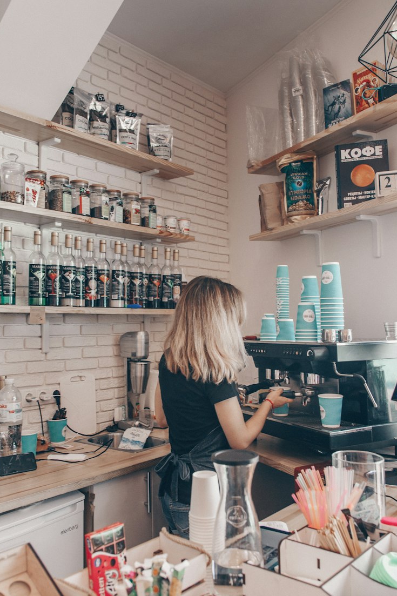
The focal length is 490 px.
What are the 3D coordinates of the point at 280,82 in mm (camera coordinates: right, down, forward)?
(490, -1291, 2947)

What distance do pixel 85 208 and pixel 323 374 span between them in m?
1.48

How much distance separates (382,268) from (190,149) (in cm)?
171

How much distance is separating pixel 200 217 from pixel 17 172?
5.02ft

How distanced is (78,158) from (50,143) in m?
0.26

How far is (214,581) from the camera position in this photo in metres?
0.92

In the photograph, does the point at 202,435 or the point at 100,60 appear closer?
the point at 202,435

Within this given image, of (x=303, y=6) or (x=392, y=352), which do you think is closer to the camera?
(x=392, y=352)

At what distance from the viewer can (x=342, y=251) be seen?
112 inches

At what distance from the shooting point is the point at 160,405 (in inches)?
82.8

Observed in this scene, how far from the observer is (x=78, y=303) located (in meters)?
2.50

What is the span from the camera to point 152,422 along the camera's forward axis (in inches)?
111

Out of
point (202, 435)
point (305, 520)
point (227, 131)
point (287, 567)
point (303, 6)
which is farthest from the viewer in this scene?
point (227, 131)

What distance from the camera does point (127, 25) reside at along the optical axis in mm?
3029

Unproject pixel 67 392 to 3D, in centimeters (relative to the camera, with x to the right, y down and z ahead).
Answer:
(-73, 52, 269)

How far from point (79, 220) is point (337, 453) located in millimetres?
1796

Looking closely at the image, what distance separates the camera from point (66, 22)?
7.42ft

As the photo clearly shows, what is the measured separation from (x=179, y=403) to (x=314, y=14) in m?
2.51

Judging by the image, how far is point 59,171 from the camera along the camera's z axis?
9.06ft

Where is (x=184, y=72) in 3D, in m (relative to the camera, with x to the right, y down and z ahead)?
(-0.10, -1.64, 3.56)

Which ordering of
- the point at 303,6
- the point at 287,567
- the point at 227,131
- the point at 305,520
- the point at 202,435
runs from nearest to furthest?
the point at 287,567 < the point at 305,520 < the point at 202,435 < the point at 303,6 < the point at 227,131

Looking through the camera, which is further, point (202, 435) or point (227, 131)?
point (227, 131)

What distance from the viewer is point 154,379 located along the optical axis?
9.64ft
